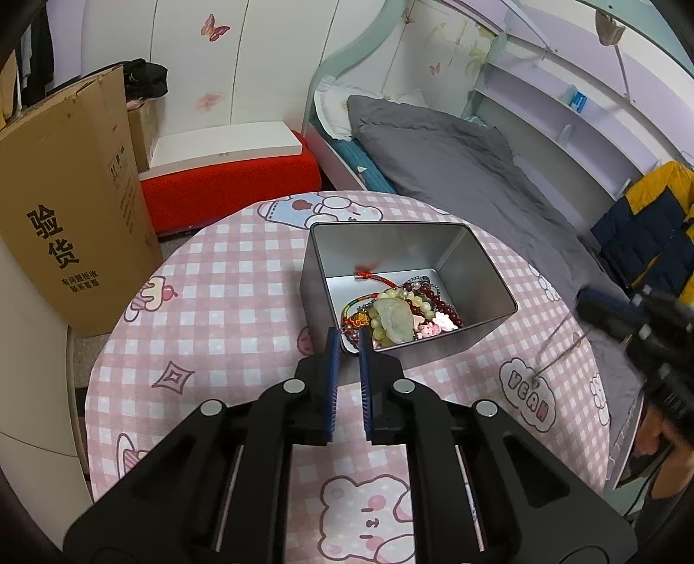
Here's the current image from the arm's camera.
In this picture, how far from the camera is the white board seen at <226, 143>?
Answer: 921 mm, roughly.
How much is the distance from the pale green pendant seen at <393, 317> to the metal tin seen at <477, 269>?
Answer: Estimated: 86 mm.
How far is the metal tin seen at <477, 269> from where the picture was taken?
Answer: It's 212 mm away.
What's the camera's distance to the grey duvet seen at <456, 165>?
Answer: Roughly 962 mm from the viewpoint.
Which is closer to the camera if you compare the pale green pendant seen at <393, 317> and the spot at <240, 123>?
Answer: Pretty sure it's the pale green pendant seen at <393, 317>.
Range to the spot at <479, 355>?
Answer: Somewhere near 216 mm.
Are the camera and the spot at <381, 211> separated by more than 700 mm? Return a boolean.
Answer: False
